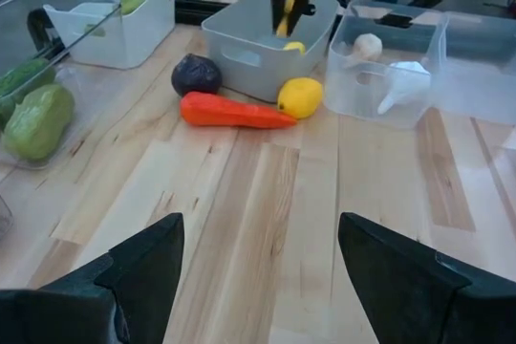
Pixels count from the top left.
With respect to the fingers, the dark purple ball-shaped vegetable is located on the left.
From the end effector fingertips to the orange carrot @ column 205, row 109 it is 28 centimeters.
The camera depth at the dark purple ball-shaped vegetable is 39 centimeters.
